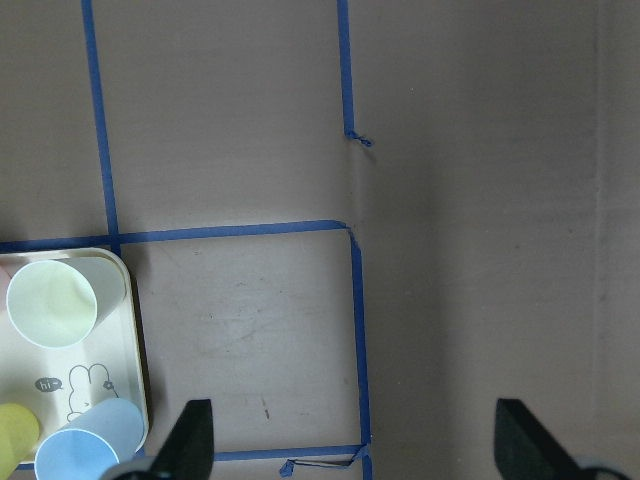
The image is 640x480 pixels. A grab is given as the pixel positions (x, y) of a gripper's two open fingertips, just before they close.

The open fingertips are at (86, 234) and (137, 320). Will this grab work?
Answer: No

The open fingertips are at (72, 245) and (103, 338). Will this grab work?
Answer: Yes

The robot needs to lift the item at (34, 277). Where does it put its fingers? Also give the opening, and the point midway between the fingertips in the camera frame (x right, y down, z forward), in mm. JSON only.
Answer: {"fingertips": [[46, 252], [93, 340]], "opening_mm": 90, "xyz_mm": [-228, 50, 420]}

